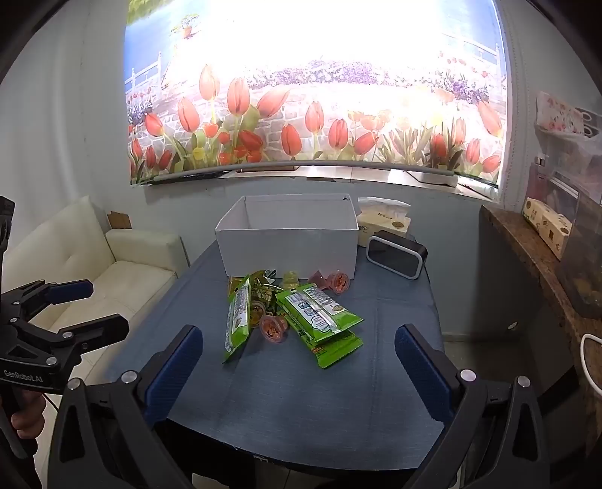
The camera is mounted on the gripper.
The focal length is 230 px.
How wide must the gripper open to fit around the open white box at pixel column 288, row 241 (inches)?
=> 11.1 inches.
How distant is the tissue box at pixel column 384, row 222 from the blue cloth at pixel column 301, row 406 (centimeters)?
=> 44.0 centimeters.
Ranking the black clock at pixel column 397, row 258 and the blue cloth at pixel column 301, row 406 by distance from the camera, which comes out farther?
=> The black clock.
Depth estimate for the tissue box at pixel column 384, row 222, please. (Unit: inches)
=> 20.8 inches.
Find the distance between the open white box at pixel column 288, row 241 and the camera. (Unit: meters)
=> 0.446 meters.
